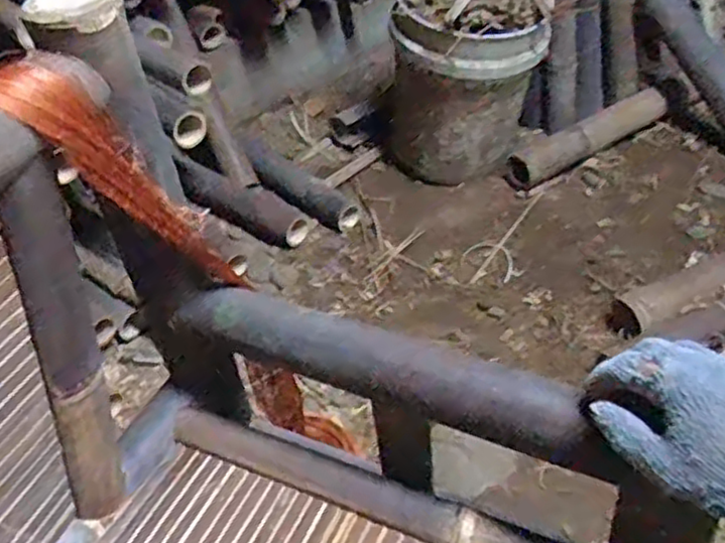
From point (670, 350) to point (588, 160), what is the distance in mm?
1073

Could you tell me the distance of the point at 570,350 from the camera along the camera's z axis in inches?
45.86

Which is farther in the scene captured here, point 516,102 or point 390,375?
point 516,102

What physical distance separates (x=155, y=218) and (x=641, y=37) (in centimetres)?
137.0

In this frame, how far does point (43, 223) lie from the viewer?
49.8 cm

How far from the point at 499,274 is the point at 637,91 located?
0.690 m

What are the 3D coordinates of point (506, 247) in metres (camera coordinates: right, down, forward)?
(0.276, -0.049, 1.379)

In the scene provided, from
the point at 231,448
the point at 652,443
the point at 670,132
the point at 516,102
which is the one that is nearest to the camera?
the point at 652,443

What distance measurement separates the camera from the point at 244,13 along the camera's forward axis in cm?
165.2

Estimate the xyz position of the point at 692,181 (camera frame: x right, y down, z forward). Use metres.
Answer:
(0.658, -0.181, 1.432)

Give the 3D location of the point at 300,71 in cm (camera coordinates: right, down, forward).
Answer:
(-15.5, -50.5, 175.7)

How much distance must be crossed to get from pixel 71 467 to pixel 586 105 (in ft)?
4.608

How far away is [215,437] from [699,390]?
42.5 cm

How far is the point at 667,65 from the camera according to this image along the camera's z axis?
157.1 centimetres

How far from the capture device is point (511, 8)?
1172 millimetres

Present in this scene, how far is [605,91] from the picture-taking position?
5.450ft

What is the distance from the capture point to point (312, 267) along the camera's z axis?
134.3 cm

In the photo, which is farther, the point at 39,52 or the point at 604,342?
the point at 604,342

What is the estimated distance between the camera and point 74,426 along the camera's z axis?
0.575 meters

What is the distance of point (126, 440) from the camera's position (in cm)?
67.5

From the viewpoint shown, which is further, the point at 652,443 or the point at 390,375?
the point at 390,375

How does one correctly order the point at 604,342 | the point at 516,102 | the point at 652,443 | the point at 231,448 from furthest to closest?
the point at 516,102
the point at 604,342
the point at 231,448
the point at 652,443

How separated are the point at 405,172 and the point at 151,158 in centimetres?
105.7
